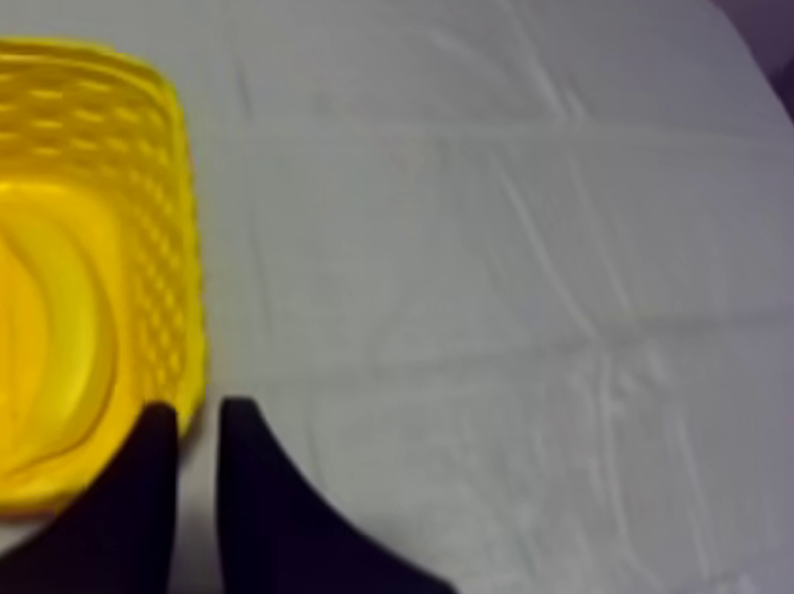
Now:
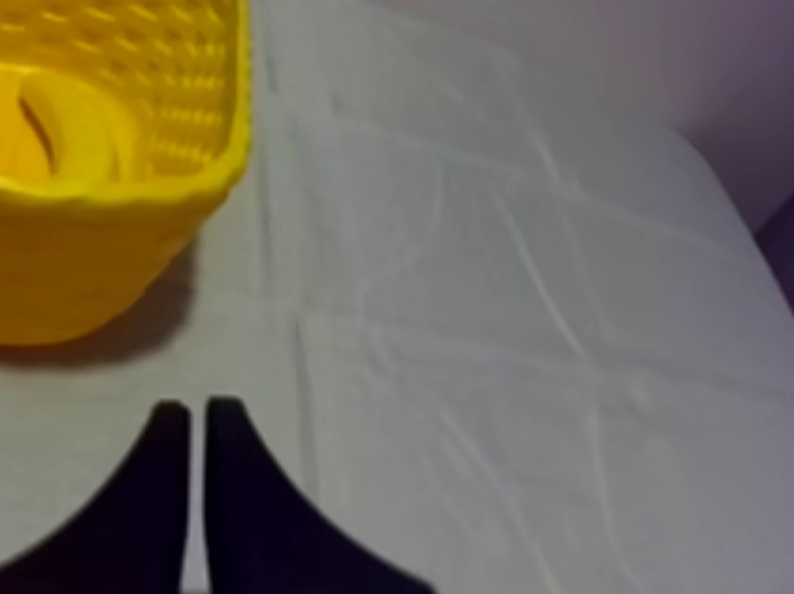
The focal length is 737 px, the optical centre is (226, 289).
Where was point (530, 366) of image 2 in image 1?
[537, 369]
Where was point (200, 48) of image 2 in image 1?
[151, 145]
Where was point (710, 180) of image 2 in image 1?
[731, 42]
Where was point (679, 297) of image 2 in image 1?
[700, 219]
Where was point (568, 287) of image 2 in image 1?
[577, 256]
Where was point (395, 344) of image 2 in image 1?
[398, 390]
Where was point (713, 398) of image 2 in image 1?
[736, 336]
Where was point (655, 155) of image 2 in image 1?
[669, 33]
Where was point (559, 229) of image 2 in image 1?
[565, 183]
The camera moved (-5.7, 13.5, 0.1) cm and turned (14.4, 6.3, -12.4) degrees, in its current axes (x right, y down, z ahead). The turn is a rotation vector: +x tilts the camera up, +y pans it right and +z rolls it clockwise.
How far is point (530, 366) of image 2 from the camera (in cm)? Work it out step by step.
Match in image 1: (537, 369)
Lens distortion: too large to triangulate
Depth ≈ 38.5 cm
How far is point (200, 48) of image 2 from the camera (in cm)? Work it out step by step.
Match in image 1: (151, 145)
Lens distortion: too large to triangulate
Depth ≈ 36.3 cm
